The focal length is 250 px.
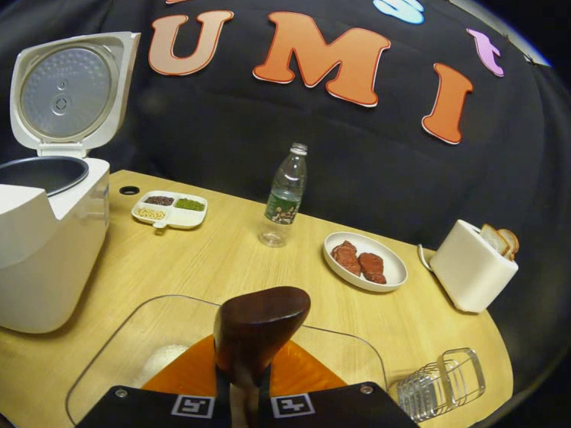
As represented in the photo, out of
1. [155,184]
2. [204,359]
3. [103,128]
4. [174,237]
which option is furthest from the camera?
[155,184]

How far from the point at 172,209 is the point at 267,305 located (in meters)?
0.51

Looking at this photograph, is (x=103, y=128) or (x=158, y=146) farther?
(x=158, y=146)

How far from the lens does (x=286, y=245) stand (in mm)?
530

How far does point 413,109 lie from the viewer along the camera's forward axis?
2.002ft

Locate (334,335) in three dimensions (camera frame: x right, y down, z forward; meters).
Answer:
(0.079, 0.195, 0.307)

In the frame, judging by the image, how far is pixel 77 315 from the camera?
193 mm

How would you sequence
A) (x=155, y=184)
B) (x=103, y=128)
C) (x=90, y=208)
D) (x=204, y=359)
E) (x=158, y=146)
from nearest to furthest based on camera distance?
(x=204, y=359) < (x=90, y=208) < (x=103, y=128) < (x=155, y=184) < (x=158, y=146)

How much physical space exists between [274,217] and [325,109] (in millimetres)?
415

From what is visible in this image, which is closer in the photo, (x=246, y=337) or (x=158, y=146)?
(x=246, y=337)

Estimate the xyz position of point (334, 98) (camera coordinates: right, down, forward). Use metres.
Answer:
(0.158, -0.377, 0.627)

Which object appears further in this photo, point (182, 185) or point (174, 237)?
point (182, 185)

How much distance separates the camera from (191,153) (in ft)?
2.46

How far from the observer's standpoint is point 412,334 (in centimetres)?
33.1

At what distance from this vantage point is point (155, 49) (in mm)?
561

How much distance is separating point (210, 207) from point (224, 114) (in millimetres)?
339

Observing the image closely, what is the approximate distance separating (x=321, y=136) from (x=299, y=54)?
29.5cm

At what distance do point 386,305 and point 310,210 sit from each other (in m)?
0.46

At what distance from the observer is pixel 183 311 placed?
277mm

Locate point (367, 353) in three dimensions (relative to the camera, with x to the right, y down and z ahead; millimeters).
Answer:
(129, 219, 282)

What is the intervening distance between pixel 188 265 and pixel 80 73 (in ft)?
1.34

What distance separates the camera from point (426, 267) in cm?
59.2

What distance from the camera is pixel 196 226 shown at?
50.1cm
